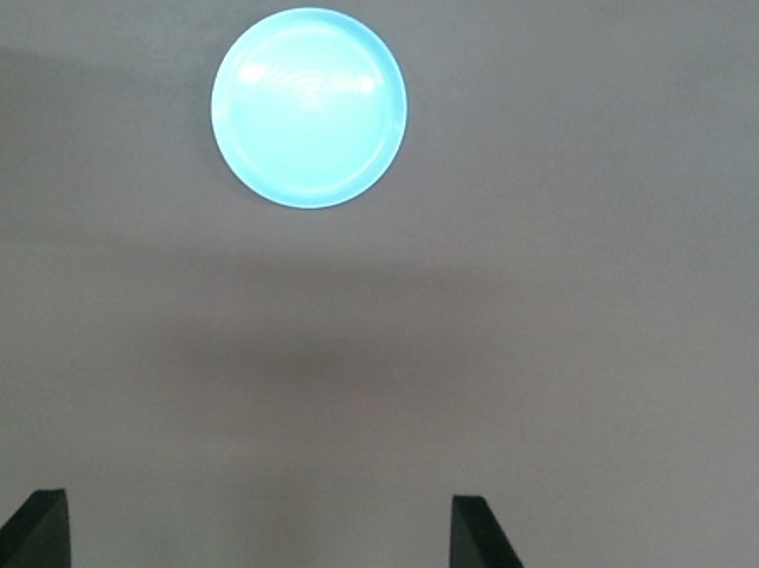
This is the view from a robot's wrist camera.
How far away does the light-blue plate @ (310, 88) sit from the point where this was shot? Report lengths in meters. 0.623 meters
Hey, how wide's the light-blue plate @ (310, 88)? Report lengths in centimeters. 18.4 centimeters
